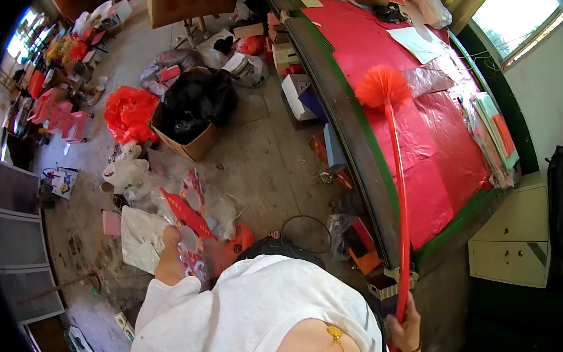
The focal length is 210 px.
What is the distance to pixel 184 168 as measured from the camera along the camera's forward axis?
1.345 m

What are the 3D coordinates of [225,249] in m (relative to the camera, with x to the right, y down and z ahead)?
(-0.333, 0.431, 1.130)

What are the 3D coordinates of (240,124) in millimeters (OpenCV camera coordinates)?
(-327, -401, 1562)

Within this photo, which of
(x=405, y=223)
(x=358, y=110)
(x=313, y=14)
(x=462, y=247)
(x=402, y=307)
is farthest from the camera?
(x=462, y=247)

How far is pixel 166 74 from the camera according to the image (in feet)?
4.683

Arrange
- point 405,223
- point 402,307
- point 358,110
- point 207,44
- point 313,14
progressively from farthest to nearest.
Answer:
point 207,44 → point 313,14 → point 358,110 → point 405,223 → point 402,307

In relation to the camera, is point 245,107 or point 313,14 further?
point 245,107

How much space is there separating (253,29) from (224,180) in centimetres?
141.4

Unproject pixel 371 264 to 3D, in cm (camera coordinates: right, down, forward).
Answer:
(59.7, 59.3, 119.0)

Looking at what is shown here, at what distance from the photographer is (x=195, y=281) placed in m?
0.242

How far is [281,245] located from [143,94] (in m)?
1.842

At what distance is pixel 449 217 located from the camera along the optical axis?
0.653 meters

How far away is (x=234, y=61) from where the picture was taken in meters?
1.489

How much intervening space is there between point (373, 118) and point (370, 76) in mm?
170

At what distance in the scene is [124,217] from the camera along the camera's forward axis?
3.634 feet

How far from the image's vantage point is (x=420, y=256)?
0.603m

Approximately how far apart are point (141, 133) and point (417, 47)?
2.049m

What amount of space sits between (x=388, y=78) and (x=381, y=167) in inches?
12.86

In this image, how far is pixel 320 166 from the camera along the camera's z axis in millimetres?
1438

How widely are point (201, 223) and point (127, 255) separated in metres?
0.904

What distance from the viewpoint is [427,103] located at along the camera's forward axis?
74.1 cm

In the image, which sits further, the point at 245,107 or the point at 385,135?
the point at 245,107

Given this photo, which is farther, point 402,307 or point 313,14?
point 313,14
